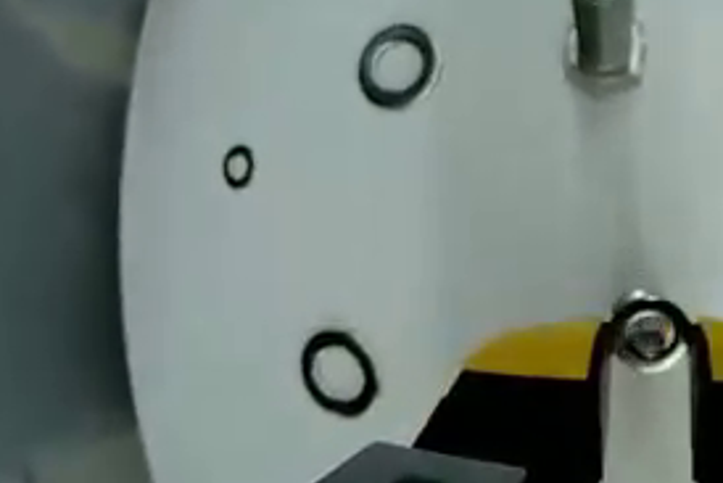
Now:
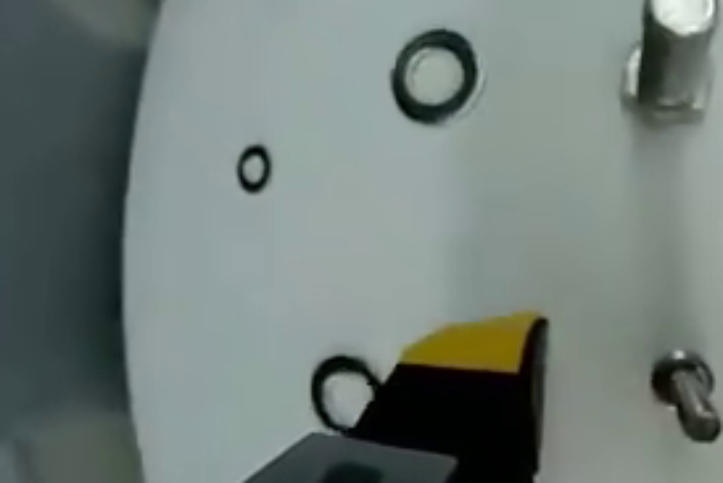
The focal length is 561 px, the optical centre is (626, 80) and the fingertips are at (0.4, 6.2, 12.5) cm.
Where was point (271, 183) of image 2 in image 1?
[254, 180]
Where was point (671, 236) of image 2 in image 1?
[622, 197]
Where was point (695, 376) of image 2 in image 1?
[654, 314]
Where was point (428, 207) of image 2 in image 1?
[398, 187]
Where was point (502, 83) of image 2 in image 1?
[458, 66]
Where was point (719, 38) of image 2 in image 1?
[642, 1]
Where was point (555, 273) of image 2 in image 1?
[515, 243]
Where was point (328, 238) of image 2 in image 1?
[309, 225]
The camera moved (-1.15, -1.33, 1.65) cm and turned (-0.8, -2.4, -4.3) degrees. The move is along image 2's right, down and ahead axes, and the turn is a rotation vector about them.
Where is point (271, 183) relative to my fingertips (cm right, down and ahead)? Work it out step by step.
In image 1: (254, 180)
Lens distortion: too large to triangulate
Estimated depth ≈ 18.2 cm
Right of the camera ≈ -13.6 cm
Down from the camera ≈ 4.0 cm
From the fingertips = (right, down, depth) − fingertips = (-13.6, 4.0, 18.2) − (0.4, 6.2, 12.5) = (-14.0, -2.2, 5.7) cm
Is that point where the fingertips would close? no
